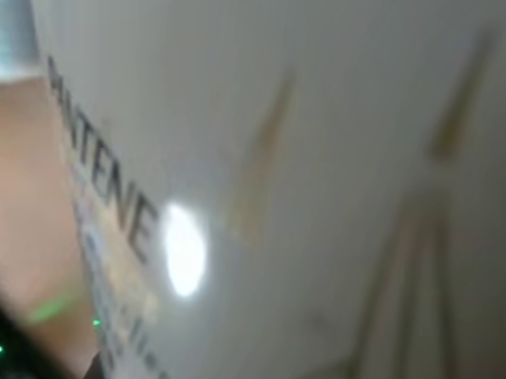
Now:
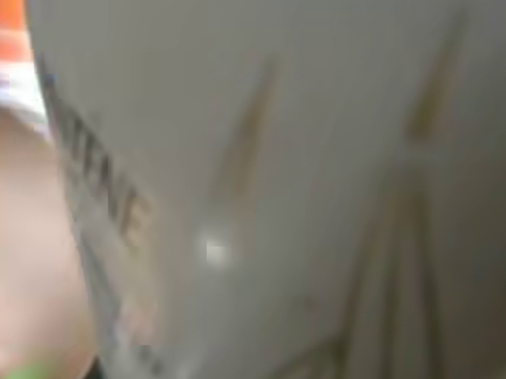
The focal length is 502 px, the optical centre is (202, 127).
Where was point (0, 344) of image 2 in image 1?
[12, 276]
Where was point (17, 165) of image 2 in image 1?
out of view
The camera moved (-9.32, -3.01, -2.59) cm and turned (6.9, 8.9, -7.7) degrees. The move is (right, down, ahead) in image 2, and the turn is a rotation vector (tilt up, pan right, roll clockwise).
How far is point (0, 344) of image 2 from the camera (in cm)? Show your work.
In image 1: (12, 276)
Lens distortion: small
With the camera's turn undone = (12, 276) rotated by (-6.9, -8.9, 7.7) degrees = (-120, 323)
Parallax in x = -120 - 0 = -120 px
Pixels from centre = -120 - 202 = -322 px
Depth = (focal length · move right - pixels from centre · move ahead) / parallax = (502 · (-9.32) - (-322) · (-2.59)) / (-120) = (-4678.64 - 833.98) / (-120) = -5512.62 / (-120) = 45.9 cm
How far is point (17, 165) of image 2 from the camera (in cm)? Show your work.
In image 1: out of view, so can't triangulate
Depth by eye ≈ 36.9 cm
